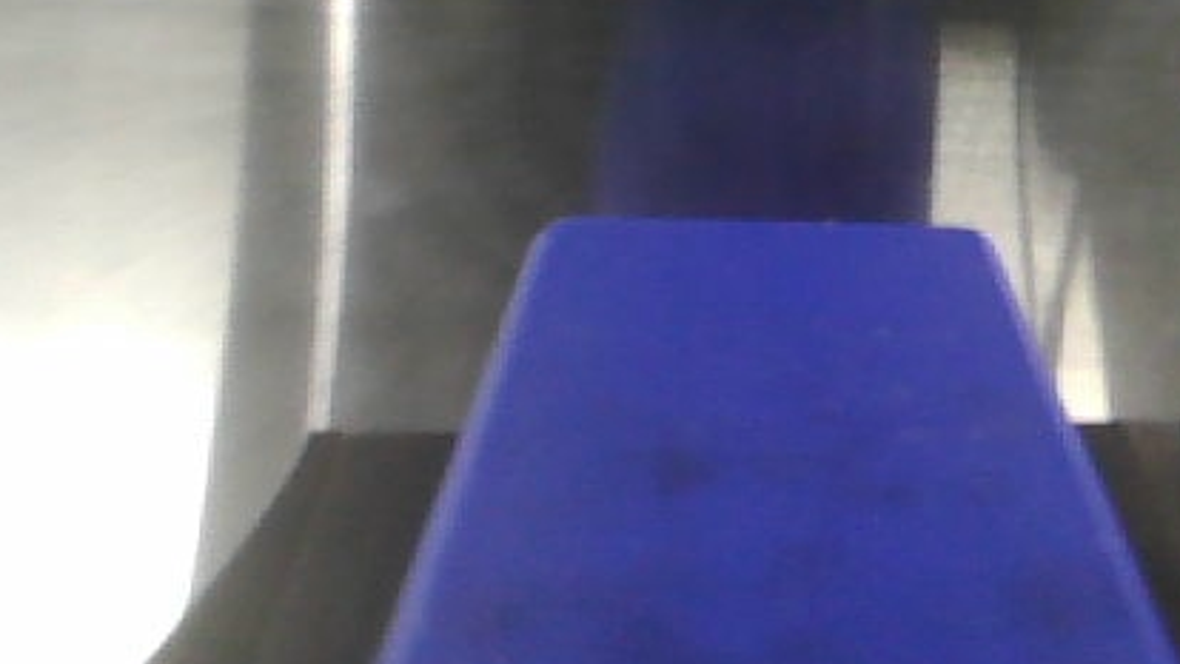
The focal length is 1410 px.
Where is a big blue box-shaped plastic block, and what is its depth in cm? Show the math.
Pixel: (773, 594)
Edge pixels: (423, 545), (1124, 545)
Apparent size = 1124 − 423 = 701 px
Real size ≈ 3.7 cm
Distance = focal length × real size ÷ apparent size = 1410 × 3.7 ÷ 701 = 7.4 cm
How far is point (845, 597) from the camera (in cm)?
7.2
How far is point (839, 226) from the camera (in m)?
0.109
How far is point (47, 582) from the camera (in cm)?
16.3
